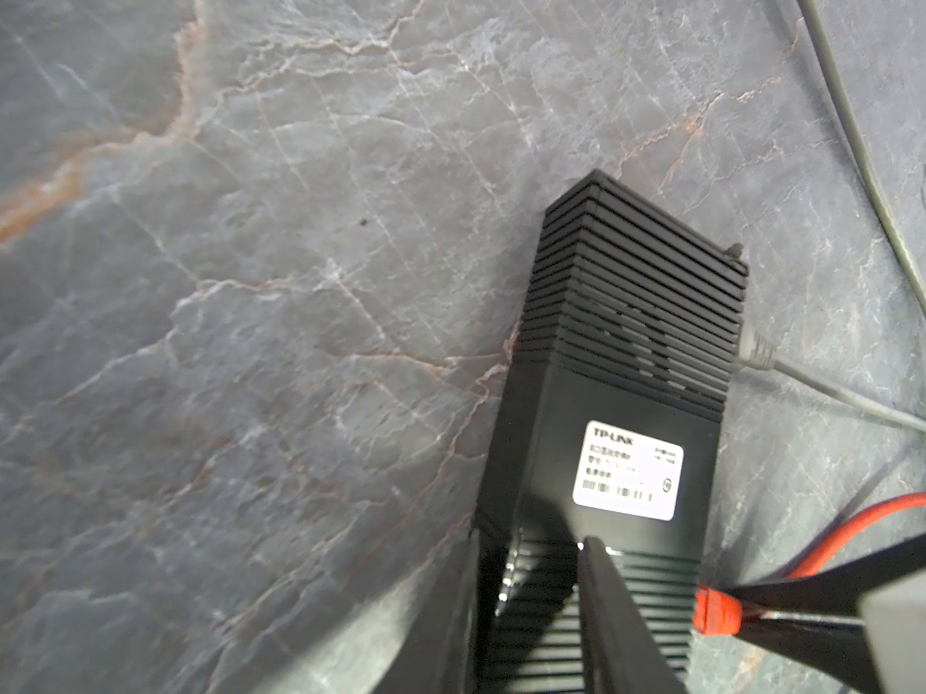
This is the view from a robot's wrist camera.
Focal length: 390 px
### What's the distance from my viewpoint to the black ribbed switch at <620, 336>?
about 10.6 centimetres

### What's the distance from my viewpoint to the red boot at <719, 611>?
about 13.6 centimetres

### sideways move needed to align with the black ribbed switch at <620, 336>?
2.8 centimetres to the right

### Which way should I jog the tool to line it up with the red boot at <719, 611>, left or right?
right

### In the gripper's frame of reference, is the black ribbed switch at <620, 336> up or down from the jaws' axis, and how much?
4.2 centimetres up

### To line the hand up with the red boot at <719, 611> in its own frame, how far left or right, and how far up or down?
6.9 centimetres to the right, 5.2 centimetres down

